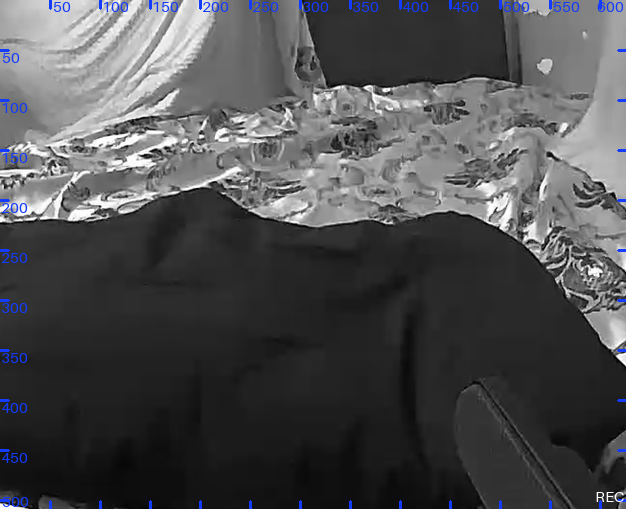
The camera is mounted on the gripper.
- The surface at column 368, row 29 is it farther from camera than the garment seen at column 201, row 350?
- Yes
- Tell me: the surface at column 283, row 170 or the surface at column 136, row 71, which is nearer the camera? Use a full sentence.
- Of the two, the surface at column 283, row 170 and the surface at column 136, row 71, the one nearest the camera is the surface at column 283, row 170.
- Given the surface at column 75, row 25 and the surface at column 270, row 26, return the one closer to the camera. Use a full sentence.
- Depth-wise, of the surface at column 75, row 25 and the surface at column 270, row 26, the nearer is the surface at column 75, row 25.
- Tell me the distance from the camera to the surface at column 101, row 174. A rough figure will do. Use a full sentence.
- Measured from the camera, the surface at column 101, row 174 is 3 ft away.
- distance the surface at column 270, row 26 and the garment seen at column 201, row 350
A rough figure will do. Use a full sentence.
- distance from the surface at column 270, row 26 to the garment seen at column 201, row 350 is roughly 6 ft
